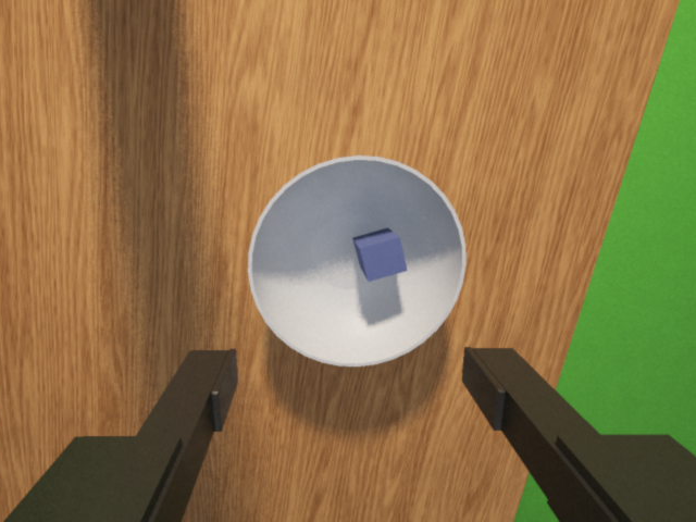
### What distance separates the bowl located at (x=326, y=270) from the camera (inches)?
The bowl located at (x=326, y=270) sits about 16 inches away.

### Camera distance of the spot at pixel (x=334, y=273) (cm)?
Maybe 40 centimetres.

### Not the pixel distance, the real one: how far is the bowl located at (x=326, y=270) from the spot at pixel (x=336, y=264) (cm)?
Approximately 1 centimetre.

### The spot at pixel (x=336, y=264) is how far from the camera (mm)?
402 millimetres or so.

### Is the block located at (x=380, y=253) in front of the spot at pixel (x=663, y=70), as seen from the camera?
yep

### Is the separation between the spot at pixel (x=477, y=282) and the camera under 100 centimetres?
yep

